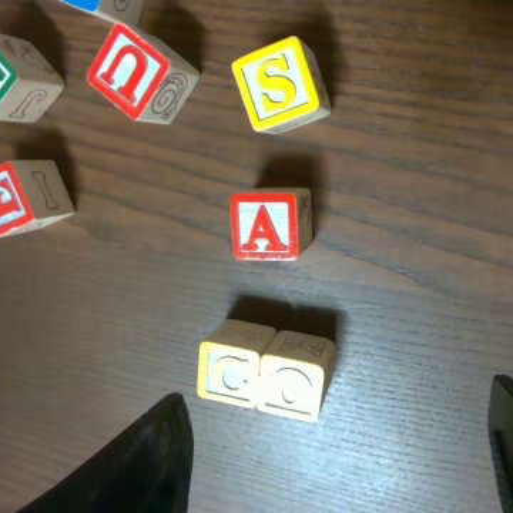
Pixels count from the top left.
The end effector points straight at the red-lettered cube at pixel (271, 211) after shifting 24 mm to the left and 6 mm up.
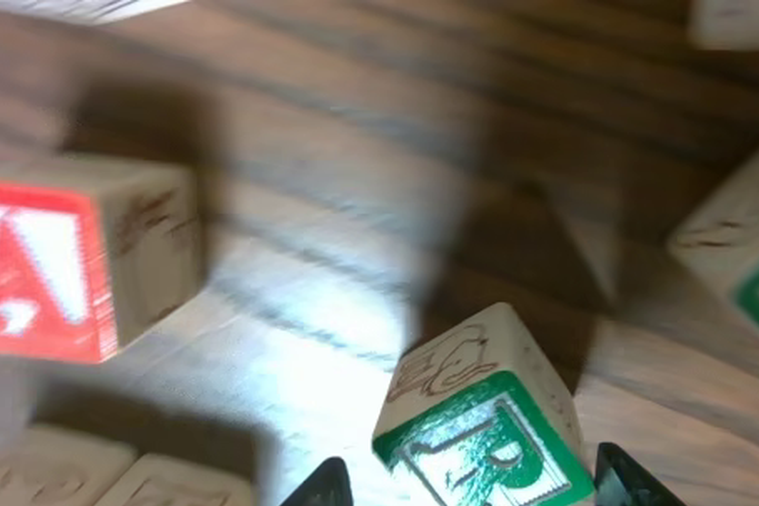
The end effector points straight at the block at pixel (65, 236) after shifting 62 mm to the left and 45 mm up.
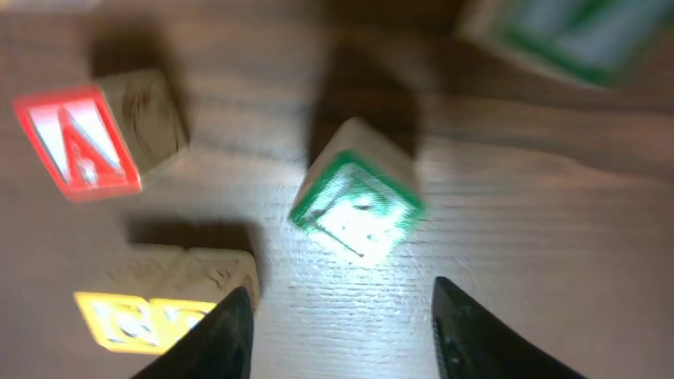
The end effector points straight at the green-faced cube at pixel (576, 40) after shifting 51 mm to the right and 70 mm up.
